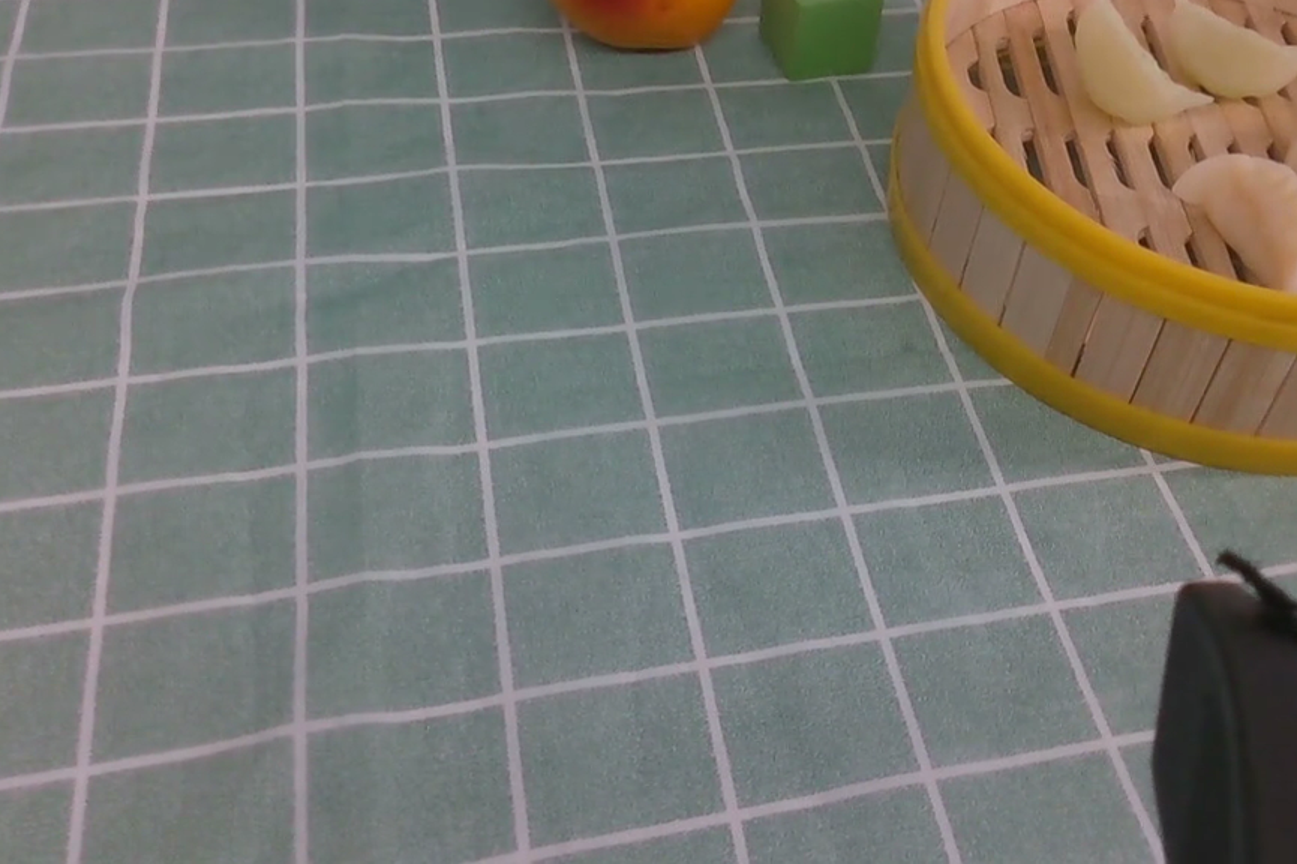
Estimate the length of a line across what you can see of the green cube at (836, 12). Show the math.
Actual size ≈ 4.6 cm
Edge pixels: (761, 19), (882, 8)
Apparent size = √((882 − 761)² + (19 − 8)²) = 121 px
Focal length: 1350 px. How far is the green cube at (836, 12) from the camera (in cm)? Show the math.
Depth = focal length × actual size ÷ apparent size = 1350 × 4.6 ÷ 121 = 51.3 cm
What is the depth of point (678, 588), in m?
0.354
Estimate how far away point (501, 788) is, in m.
0.314
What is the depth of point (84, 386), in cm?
38.3
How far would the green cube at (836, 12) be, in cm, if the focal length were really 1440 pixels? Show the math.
Depth = focal length × actual size ÷ apparent size = 1440 × 4.6 ÷ 121 = 54.7 cm
